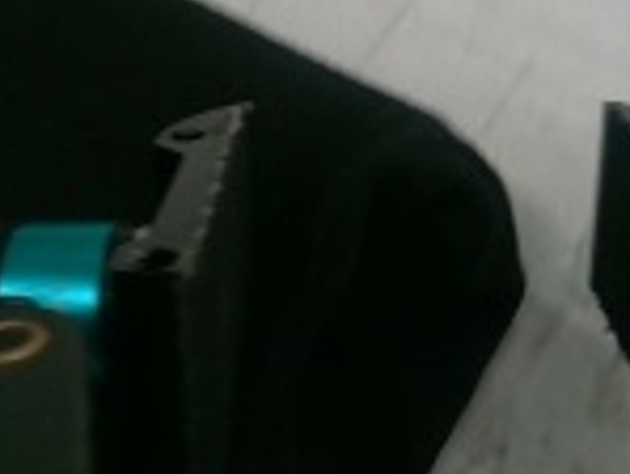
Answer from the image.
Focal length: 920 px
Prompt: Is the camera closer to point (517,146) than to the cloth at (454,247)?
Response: No.

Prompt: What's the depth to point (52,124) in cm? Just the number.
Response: 12.1

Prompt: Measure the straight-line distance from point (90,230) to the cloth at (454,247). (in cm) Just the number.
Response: 3.7

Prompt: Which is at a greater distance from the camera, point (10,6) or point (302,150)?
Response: point (10,6)

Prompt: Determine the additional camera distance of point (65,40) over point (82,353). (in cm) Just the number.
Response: 5.8

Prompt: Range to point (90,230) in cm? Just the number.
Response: 8.2

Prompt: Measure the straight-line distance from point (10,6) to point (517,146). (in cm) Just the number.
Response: 7.5

